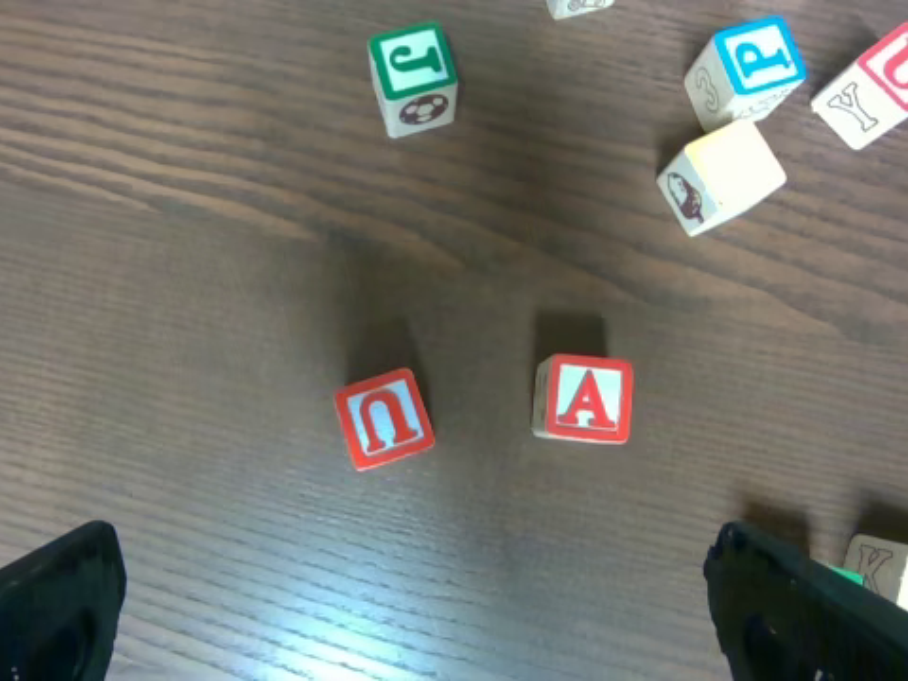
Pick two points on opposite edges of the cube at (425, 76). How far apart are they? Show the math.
Physical span ~ 3.2 cm
Edges: (375, 89), (454, 69)
Apparent span = sqrt((454 - 375)**2 + (89 - 69)**2) = 81 px
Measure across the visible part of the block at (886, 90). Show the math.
Physical span ~ 3.0 cm
Edges: (859, 57), (907, 116)
Apparent span = sqrt((907 - 859)**2 + (116 - 57)**2) = 76 px
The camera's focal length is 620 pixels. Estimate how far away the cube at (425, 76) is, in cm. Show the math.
Distance from the camera = focal length * physical span / apparent span = 620 * 3.2 / 81 = 24.5 cm
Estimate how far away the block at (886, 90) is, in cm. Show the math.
Distance from the camera = focal length * physical span / apparent span = 620 * 3.0 / 76 = 24.5 cm
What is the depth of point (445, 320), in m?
0.26
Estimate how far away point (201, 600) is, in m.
0.24
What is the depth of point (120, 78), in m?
0.28
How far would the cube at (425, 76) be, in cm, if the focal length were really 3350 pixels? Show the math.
Distance from the camera = focal length * physical span / apparent span = 3350 * 3.2 / 81 = 132.3 cm
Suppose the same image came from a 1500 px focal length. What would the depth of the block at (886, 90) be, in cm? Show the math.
Distance from the camera = focal length * physical span / apparent span = 1500 * 3.0 / 76 = 59.2 cm
